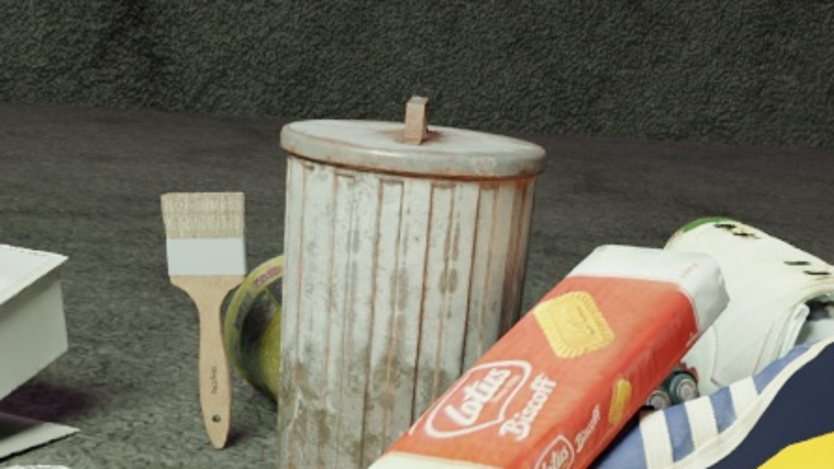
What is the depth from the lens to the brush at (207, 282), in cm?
95.2
